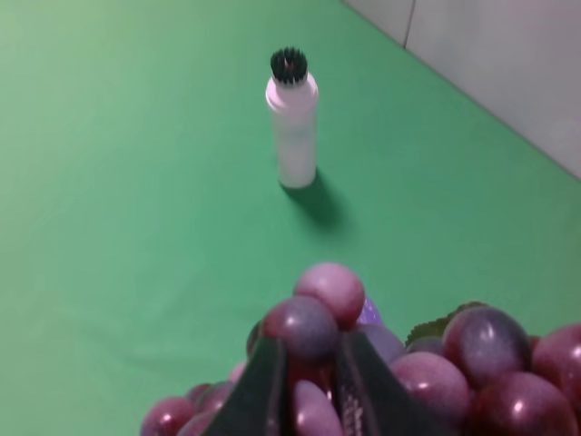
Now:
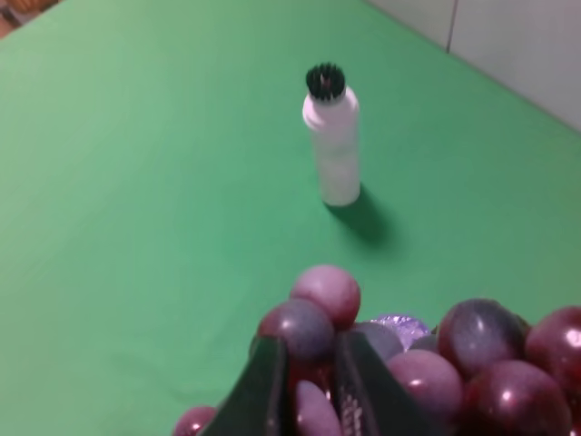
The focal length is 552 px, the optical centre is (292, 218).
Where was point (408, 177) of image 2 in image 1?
[361, 165]
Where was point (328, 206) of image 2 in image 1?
[284, 188]
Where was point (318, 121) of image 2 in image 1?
[280, 103]
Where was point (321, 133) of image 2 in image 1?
[283, 115]
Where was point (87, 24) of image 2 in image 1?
out of view
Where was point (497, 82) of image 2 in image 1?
[448, 80]
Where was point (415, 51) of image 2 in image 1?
[374, 46]
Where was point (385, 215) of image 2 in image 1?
[338, 199]
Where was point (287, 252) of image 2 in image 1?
[243, 230]
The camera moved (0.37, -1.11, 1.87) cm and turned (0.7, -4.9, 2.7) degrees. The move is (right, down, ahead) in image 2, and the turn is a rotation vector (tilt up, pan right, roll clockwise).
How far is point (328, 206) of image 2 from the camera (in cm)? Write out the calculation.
Match in image 1: (284, 188)
Lens distortion: small
Corrected for the turn = (284, 188) rotated by (-0.7, 4.9, -2.7) degrees = (330, 194)
Shift in y = 194 - 206 = -12 px
Pixels from centre = 194 - 218 = -24 px
Depth = (focal length · move down - pixels from centre · move ahead) / shift = (552 · (-1.11) - (-24) · 1.87) / (-12) = (-612.72 - (-44.88)) / (-12) = -567.84 / (-12) = 47.3 cm
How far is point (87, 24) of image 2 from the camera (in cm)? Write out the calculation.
Match in image 1: out of view, so can't triangulate
Depth by eye ≈ 62.5 cm
